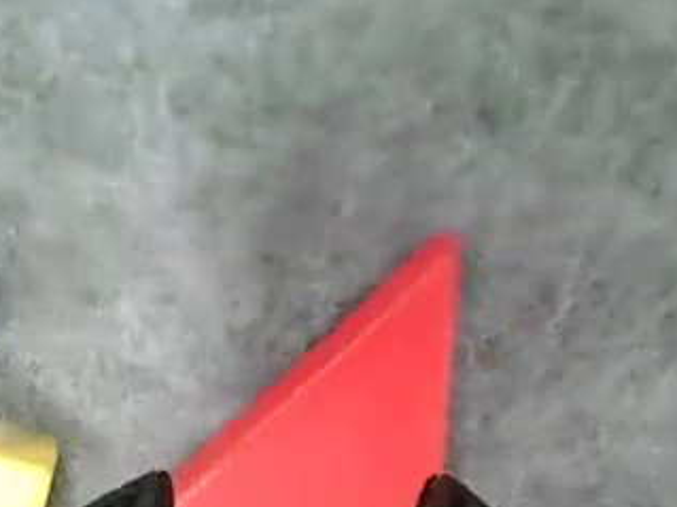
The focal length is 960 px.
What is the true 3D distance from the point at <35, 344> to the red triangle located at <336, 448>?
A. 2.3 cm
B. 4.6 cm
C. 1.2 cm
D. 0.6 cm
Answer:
B
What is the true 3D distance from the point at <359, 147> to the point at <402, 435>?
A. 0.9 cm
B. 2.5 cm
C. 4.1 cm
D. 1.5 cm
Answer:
C
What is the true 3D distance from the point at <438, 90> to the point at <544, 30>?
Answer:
1.4 cm.
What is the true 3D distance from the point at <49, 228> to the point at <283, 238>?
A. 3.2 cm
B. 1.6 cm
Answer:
A
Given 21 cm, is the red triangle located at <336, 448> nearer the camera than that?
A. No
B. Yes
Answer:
B
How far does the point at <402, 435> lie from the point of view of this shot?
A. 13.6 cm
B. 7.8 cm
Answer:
A
